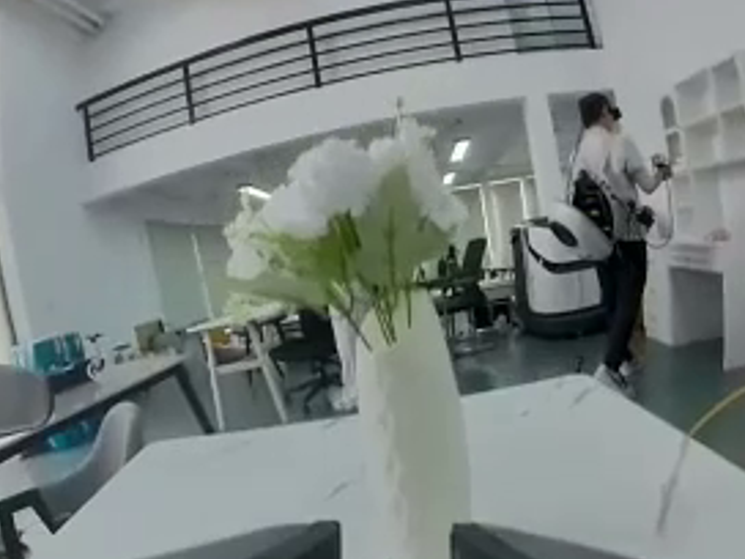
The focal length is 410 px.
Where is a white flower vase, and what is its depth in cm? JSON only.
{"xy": [412, 412], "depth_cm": 26.0}
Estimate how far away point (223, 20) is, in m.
3.76
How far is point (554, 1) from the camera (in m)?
3.52
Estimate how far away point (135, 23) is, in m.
3.79
